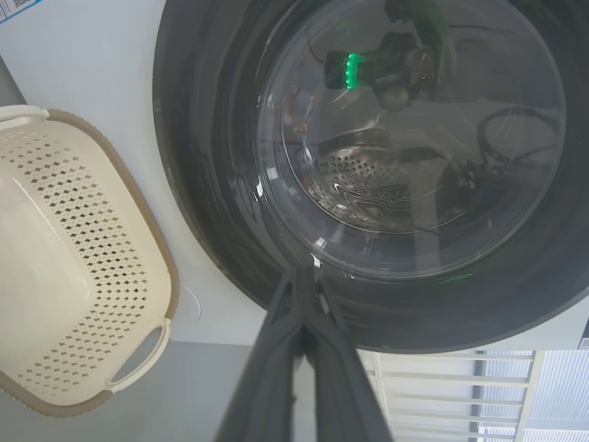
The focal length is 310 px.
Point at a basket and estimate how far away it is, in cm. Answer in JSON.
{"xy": [41, 279], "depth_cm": 39.6}
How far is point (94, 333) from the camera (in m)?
0.406
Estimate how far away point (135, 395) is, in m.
0.503
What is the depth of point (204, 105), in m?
0.291
